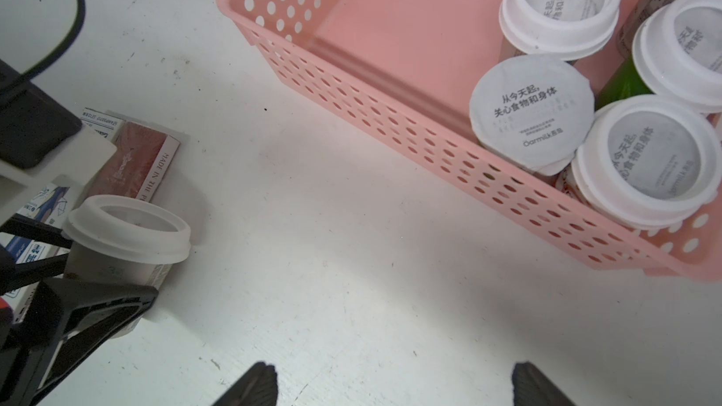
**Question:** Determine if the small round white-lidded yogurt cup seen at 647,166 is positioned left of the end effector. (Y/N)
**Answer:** N

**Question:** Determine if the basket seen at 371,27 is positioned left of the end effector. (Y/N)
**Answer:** Y

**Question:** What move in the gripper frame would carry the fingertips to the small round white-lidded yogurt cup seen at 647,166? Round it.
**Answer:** Right: 14 cm, up: 3 cm, forward: 10 cm

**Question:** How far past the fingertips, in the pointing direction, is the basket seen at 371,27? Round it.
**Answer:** Approximately 27 cm

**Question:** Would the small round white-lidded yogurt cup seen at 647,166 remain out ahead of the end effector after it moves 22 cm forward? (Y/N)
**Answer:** N

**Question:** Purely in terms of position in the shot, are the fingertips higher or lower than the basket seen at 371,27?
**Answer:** Lower

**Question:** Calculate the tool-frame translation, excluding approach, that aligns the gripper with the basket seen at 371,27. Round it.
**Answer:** Left: 2 cm, up: 11 cm

